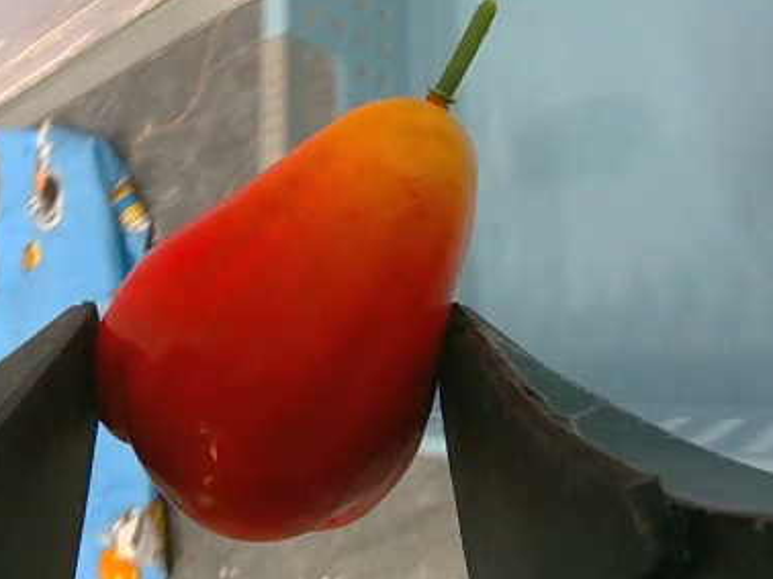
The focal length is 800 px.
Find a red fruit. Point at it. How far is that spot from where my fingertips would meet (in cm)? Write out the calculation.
Where the fingertips would meet: at (272, 316), depth ≈ 14.9 cm
Red fruit: at (283, 326), depth ≈ 11.6 cm
Forward = object depth − fingertip depth = 11.6 − 14.9 = -3.3 cm
Right of the fingertips ≈ 0.2 cm
Down from the fingertips ≈ -0.2 cm
Total distance = √(forward² + right² + down²) = √((-3.3)² + 0.2² + (-0.2)²) = 3.3 cm
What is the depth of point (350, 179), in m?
0.13
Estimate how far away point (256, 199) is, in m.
0.13
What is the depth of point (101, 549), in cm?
43.7
